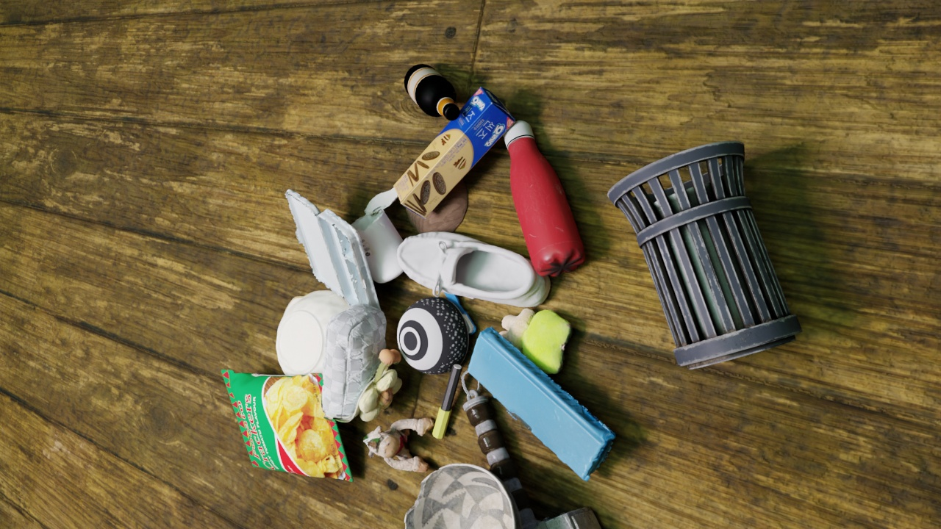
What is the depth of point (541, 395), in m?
0.902
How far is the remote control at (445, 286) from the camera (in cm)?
106.8
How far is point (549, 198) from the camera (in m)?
0.923
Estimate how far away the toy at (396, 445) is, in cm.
104.0
